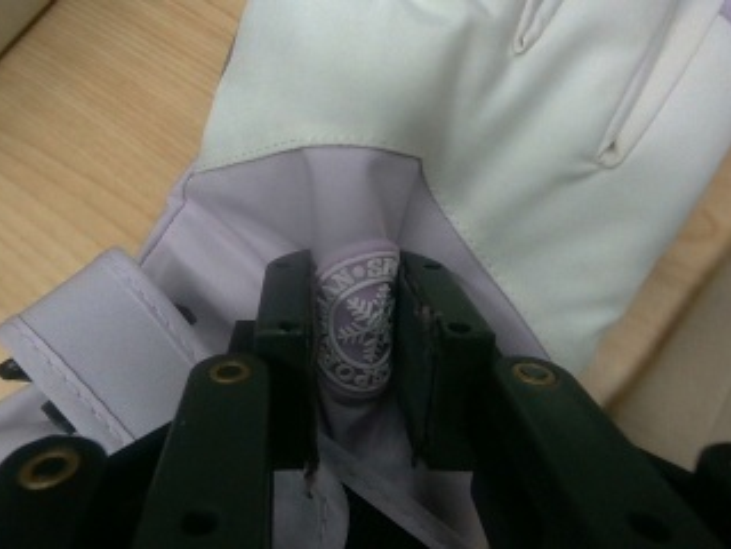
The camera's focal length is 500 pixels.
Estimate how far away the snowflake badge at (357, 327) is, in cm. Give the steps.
True size ~ 2.7 cm
Opposite edges: (357, 257), (357, 394)
Size in pixels = 394 - 257 = 137 px
Distance = focal length * true size / size in pixels = 500 * 2.7 / 137 = 9.9 cm
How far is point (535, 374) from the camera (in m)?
0.07
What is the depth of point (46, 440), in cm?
6.0
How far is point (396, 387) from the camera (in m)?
0.10
